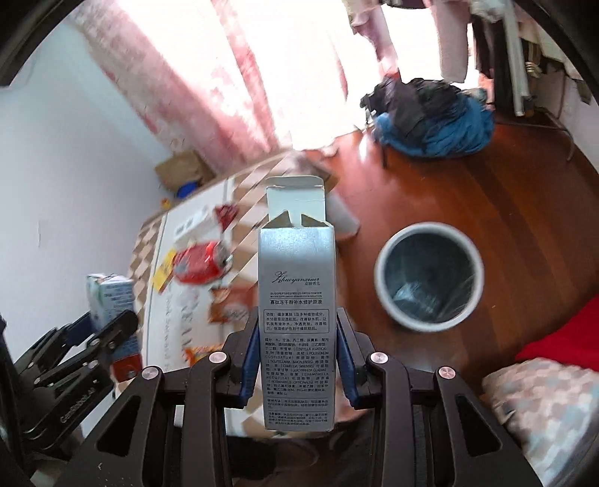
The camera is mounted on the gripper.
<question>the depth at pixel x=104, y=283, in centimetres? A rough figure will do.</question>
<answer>14</answer>
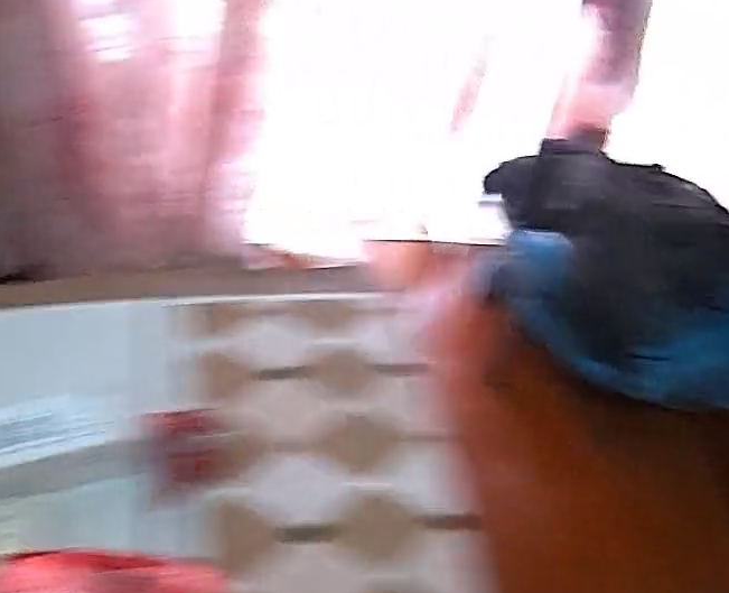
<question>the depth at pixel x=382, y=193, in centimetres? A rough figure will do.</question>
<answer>122</answer>
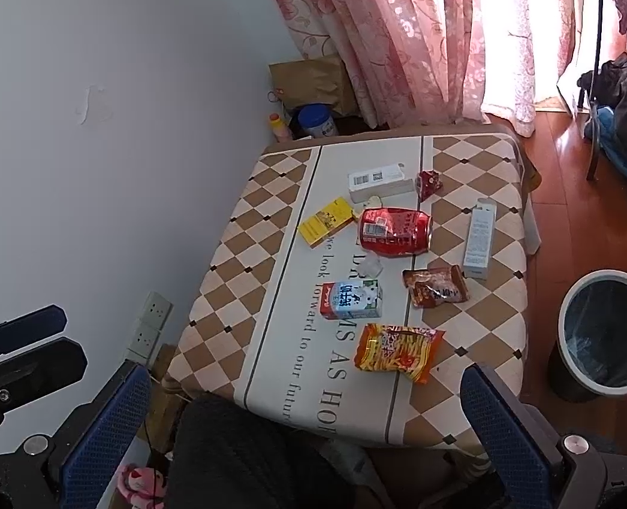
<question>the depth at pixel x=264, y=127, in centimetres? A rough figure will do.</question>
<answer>139</answer>
